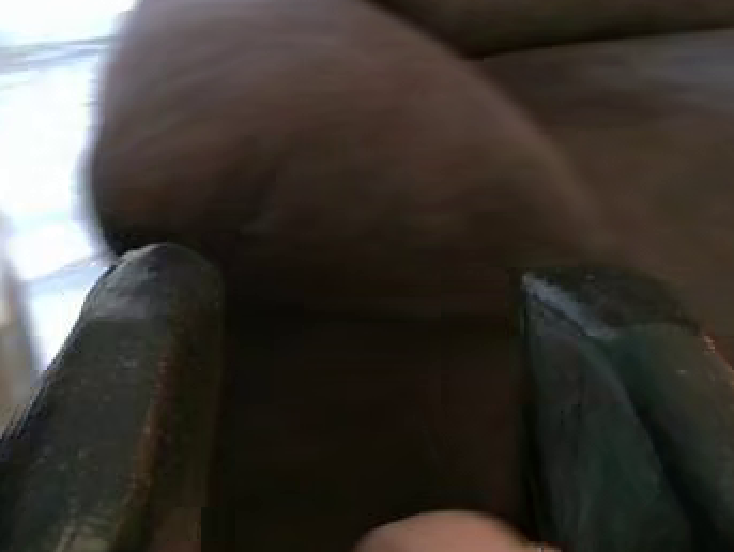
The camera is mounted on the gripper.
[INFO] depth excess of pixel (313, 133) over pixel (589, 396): 12 in.
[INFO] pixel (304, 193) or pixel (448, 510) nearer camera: Pixel (304, 193).
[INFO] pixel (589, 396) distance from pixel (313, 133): 13 in.
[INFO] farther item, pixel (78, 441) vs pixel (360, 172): Pixel (360, 172).
